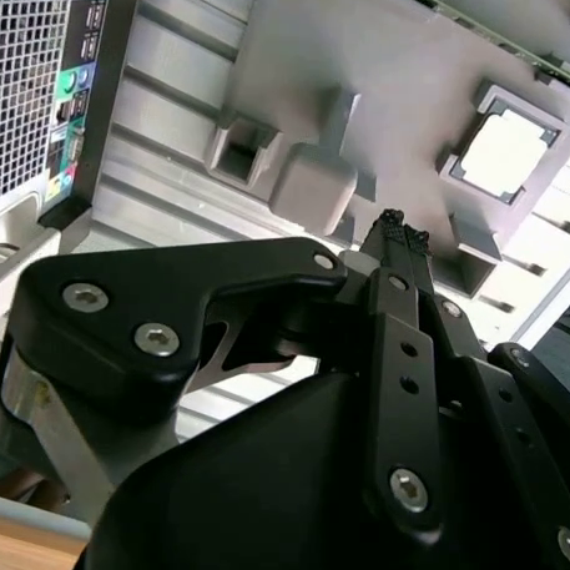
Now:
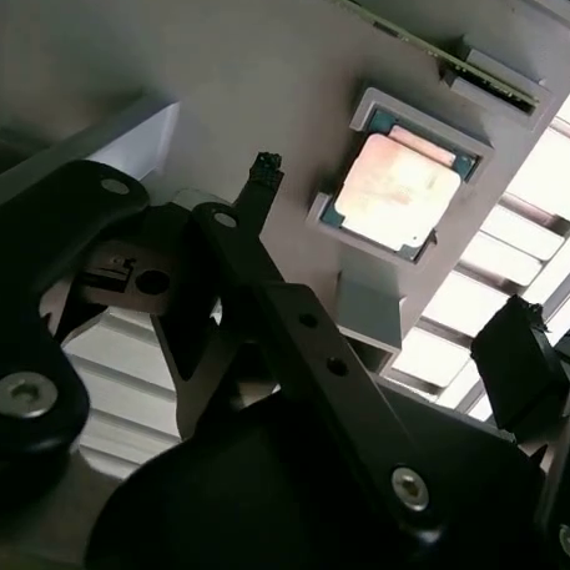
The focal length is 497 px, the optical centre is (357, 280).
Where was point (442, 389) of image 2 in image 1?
[513, 309]
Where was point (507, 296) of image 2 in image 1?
[566, 234]
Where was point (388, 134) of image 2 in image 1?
[501, 115]
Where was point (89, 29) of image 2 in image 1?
[308, 45]
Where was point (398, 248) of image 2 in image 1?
[499, 194]
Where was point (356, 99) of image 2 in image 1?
[479, 92]
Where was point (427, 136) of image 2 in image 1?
[526, 117]
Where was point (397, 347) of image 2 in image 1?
[499, 260]
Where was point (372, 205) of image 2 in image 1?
[485, 163]
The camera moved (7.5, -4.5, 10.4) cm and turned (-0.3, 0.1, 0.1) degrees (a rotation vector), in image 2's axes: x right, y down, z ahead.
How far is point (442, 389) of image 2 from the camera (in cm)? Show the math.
Match in image 1: (513, 309)
Lens distortion: small
Corrected for the turn = (513, 309) rotated by (0.3, -0.1, -0.1) degrees = (512, 306)
Disparity in y = 306 - 389 = -83 px
Pixels from centre = 306 - 280 = 26 px
Depth = (focal length * move down - pixels from centre * move ahead) / disparity = (497 * (-4.5) - 26 * 10.4) / (-83) = (-2236.5 - 270.4) / (-83) = -2506.9 / (-83) = 30.2 cm
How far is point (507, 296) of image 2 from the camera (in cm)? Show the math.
Match in image 1: (566, 234)
Lens distortion: small
Corrected for the turn = (566, 234) rotated by (0.3, -0.1, -0.1) degrees = (565, 231)
Disparity in y = 231 - 296 = -65 px
Pixels from centre = 231 - 280 = -49 px
Depth = (focal length * move down - pixels from centre * move ahead) / disparity = (497 * (-4.5) - (-49) * 10.4) / (-65) = (-2236.5 - (-509.6)) / (-65) = -1726.9 / (-65) = 26.6 cm
